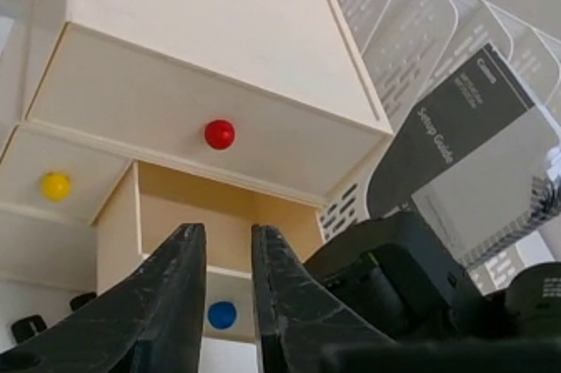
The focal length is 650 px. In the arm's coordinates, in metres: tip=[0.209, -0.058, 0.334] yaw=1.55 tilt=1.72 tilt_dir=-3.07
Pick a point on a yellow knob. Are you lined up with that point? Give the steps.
Yellow knob: at (54, 185)
Spot straight below the gripper: below the picture
Offset right in the picture: about -0.016 m
Offset up in the picture: about 0.204 m
Picture right, in the arm's axes = (cos(yaw), sin(yaw)) = (cos(1.55), sin(1.55)) = (0.021, 1.000)
Picture up, in the arm's axes = (-sin(yaw), cos(yaw)) = (-1.000, 0.021)
Move = offset right * picture right + offset up * picture up = -0.016 * (0.021, 1.000) + 0.204 * (-1.000, 0.021) = (-0.204, -0.012) m
Goal = tip + move = (0.209, -0.058) + (-0.204, -0.012) = (0.005, -0.070) m
Length of the move = sqrt((-0.204)^2 + (-0.012)^2) = 0.204 m
Lined up (within 0.02 m)? 0.204 >= 0.02, so no
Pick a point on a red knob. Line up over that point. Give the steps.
Red knob: at (220, 132)
Spot straight below the gripper: below the picture
Offset right in the picture: about 0.060 m
Offset up in the picture: about 0.216 m
Picture right, in the arm's axes = (cos(yaw), sin(yaw)) = (cos(1.55), sin(1.55)) = (0.021, 1.000)
Picture up, in the arm's axes = (-sin(yaw), cos(yaw)) = (-1.000, 0.021)
Move = offset right * picture right + offset up * picture up = 0.060 * (0.021, 1.000) + 0.216 * (-1.000, 0.021) = (-0.215, 0.065) m
Goal = tip + move = (0.209, -0.058) + (-0.215, 0.065) = (-0.006, 0.007) m
Length of the move = sqrt((-0.215)^2 + 0.065^2) = 0.225 m
Lined up already (within 0.02 m)? 0.225 >= 0.02, so no
